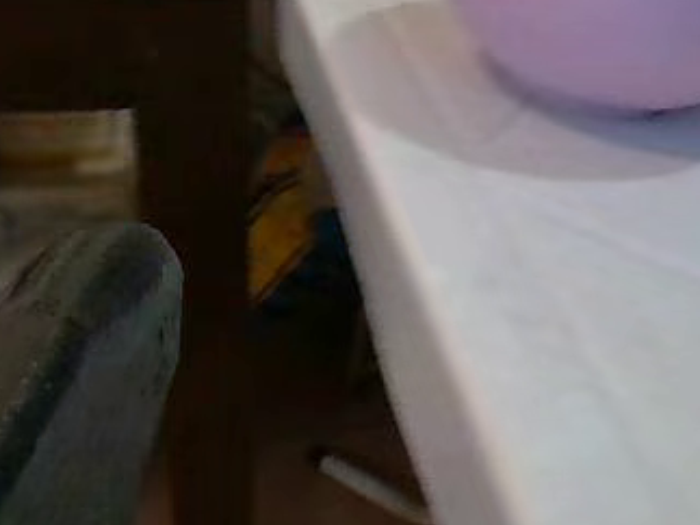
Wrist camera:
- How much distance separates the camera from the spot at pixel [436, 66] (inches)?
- 12.2 inches.
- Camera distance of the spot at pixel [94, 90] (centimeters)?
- 43.5 centimeters.
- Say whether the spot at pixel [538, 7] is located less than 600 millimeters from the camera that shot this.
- Yep.
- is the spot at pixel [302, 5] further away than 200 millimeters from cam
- Yep.
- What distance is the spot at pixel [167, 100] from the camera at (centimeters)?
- 44.3 centimeters.
